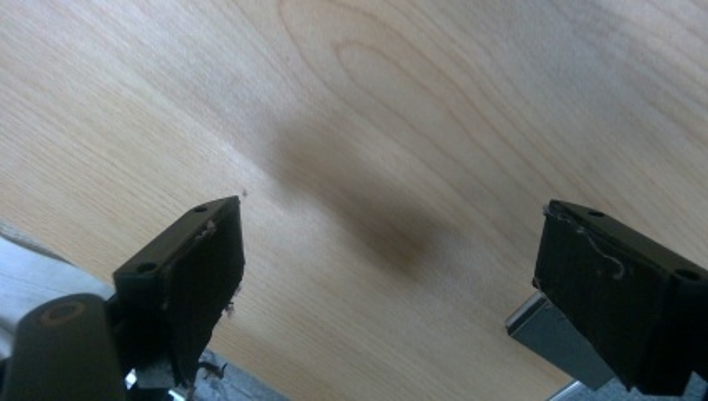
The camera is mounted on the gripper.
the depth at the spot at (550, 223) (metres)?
roughly 0.089 metres
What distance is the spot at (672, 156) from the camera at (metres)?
roughly 0.114 metres
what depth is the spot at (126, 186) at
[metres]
roughly 0.128 metres
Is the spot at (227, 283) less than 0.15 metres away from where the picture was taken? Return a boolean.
true
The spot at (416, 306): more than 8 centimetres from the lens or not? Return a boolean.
true
